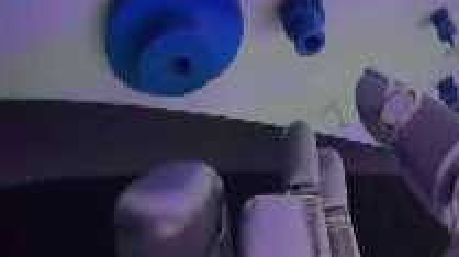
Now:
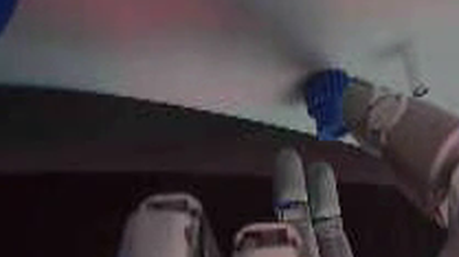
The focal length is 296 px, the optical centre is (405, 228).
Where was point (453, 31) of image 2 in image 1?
[400, 64]
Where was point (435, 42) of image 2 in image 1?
[392, 72]
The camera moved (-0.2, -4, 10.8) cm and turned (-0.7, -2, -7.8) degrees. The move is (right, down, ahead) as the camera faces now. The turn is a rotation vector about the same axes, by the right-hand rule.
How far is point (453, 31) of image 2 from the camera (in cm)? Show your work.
Match in image 1: (400, 64)
Lens distortion: too large to triangulate
Depth by eye ~ 11.8 cm
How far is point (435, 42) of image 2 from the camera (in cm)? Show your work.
Match in image 1: (392, 72)
Lens distortion: too large to triangulate
Depth by eye ~ 12.3 cm
